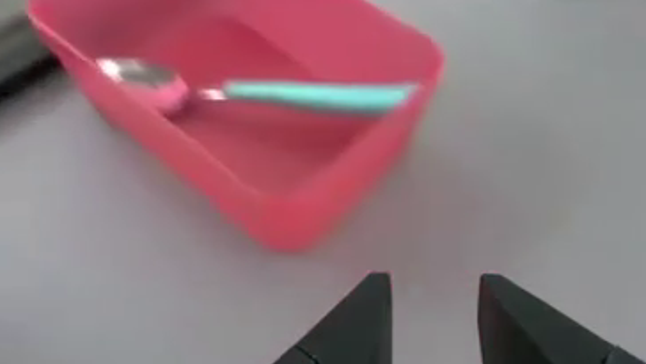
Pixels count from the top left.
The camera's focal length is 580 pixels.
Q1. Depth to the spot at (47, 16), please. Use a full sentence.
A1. The spot at (47, 16) appears at a camera distance of 307 mm.

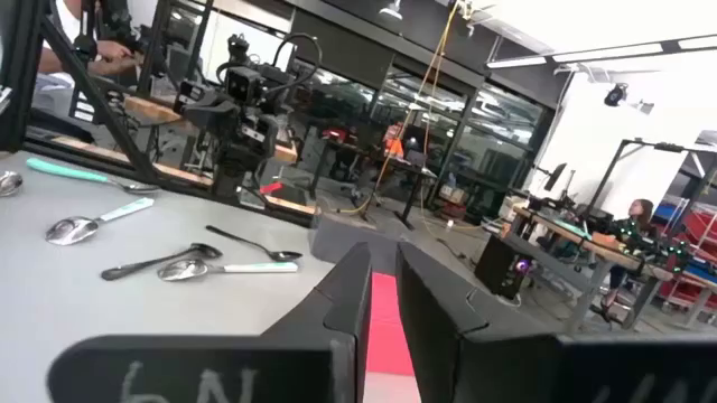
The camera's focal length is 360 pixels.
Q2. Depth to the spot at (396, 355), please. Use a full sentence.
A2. The spot at (396, 355) appears at a camera distance of 402 mm.

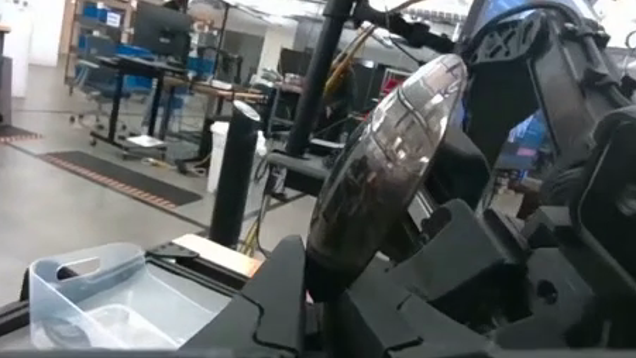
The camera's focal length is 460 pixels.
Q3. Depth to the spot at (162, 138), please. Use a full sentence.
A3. The spot at (162, 138) appears at a camera distance of 4860 mm.

